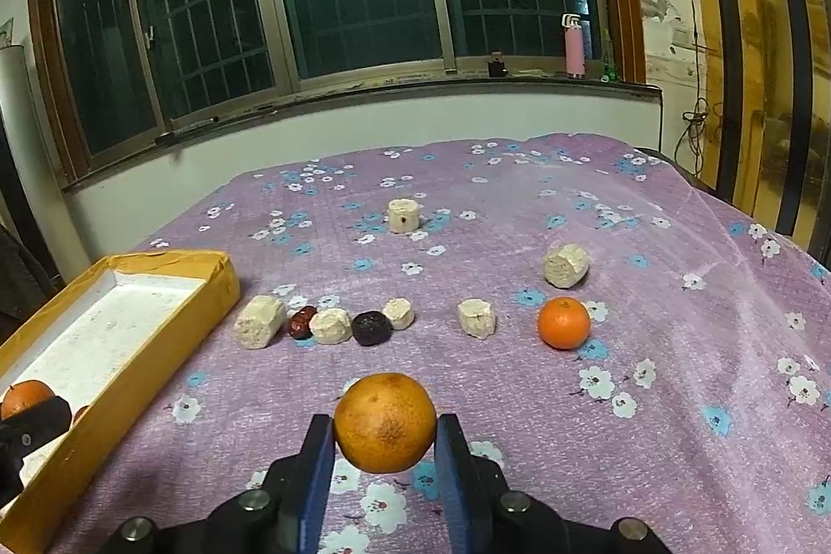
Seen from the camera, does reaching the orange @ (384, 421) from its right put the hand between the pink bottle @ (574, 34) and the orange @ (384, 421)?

yes

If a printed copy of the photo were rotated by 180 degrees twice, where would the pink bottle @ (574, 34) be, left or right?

right

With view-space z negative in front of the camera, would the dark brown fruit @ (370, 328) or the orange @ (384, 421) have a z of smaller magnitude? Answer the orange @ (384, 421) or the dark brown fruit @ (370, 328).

the orange

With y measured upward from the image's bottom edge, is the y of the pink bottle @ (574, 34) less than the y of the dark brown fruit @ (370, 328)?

no

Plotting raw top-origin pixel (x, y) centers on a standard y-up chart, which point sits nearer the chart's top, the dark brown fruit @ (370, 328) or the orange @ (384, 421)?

the orange

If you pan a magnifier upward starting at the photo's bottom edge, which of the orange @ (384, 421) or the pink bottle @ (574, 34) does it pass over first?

the orange

